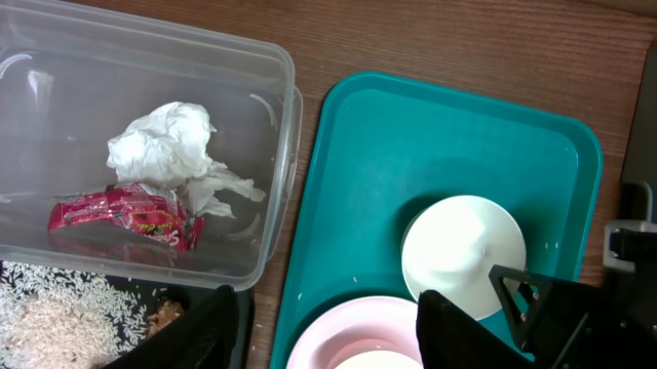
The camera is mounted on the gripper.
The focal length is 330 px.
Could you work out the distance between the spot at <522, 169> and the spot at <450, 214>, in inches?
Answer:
Approx. 3.8 inches
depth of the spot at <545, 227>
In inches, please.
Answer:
Approx. 14.4 inches
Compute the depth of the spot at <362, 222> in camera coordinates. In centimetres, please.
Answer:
Approx. 35.2 centimetres
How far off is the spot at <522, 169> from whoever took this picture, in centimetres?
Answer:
Approx. 36.2 centimetres
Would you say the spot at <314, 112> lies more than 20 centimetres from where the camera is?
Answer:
Yes
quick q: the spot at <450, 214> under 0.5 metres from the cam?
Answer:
Yes
